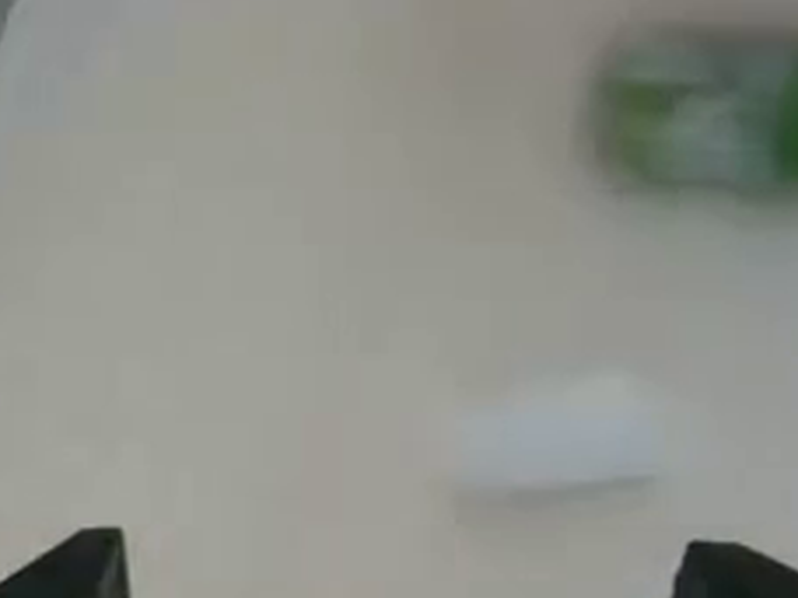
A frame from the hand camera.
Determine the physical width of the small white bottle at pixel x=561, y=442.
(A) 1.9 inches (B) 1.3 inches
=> A
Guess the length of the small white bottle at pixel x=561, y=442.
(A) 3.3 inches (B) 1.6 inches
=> A
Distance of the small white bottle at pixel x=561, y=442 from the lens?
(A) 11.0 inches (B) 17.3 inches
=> B
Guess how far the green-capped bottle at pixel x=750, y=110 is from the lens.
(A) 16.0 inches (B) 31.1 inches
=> A
